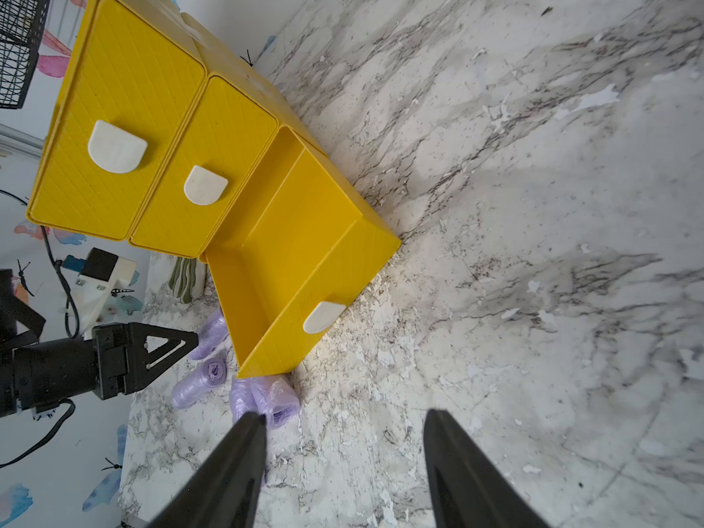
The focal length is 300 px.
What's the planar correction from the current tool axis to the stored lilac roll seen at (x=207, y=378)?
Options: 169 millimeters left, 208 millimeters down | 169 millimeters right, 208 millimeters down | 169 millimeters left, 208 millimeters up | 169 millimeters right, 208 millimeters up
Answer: 169 millimeters left, 208 millimeters down
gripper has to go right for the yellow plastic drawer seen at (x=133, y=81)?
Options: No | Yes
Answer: No
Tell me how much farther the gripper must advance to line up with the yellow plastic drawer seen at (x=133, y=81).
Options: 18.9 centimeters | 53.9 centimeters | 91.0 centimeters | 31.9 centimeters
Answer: 18.9 centimeters
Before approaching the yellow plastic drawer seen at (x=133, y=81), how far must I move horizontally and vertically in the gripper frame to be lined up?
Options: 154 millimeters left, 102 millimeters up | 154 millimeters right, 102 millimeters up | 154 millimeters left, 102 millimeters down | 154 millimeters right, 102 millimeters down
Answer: 154 millimeters left, 102 millimeters up
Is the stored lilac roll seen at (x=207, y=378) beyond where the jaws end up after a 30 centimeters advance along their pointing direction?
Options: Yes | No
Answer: No
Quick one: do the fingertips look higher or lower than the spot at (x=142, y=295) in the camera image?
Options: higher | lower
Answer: lower
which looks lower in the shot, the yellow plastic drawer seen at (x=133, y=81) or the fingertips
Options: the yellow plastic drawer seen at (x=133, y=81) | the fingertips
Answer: the fingertips
